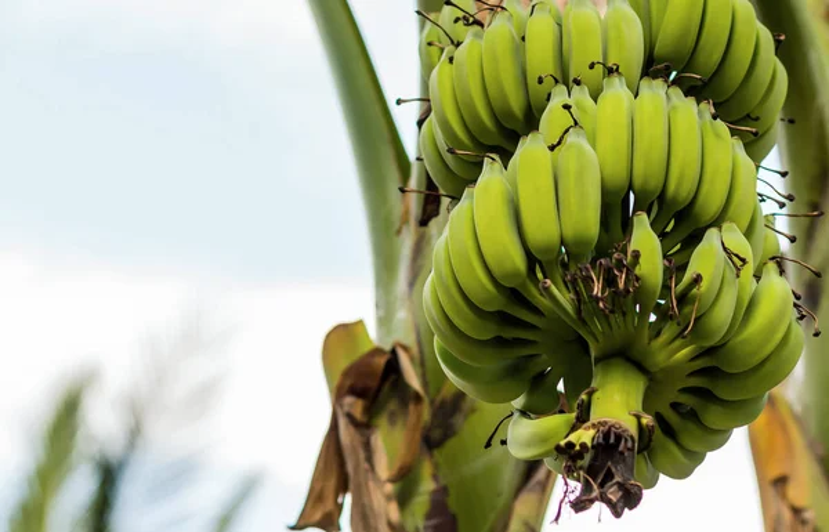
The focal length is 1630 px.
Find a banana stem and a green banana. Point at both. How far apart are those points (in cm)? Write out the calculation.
Banana stem: at (618, 391), depth ≈ 135.7 cm
Green banana: at (680, 158), depth ≈ 142.6 cm
Offset across the image ≈ 20.9 cm
Depth offset = 142.6 - 135.7 = 6.9 cm
Distance = √(offset across the image² + depth offset²) = √(20.9² + 6.9²) = 22.0 cm
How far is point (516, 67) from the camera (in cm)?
154.4
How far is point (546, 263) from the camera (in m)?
1.39
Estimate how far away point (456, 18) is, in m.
1.67
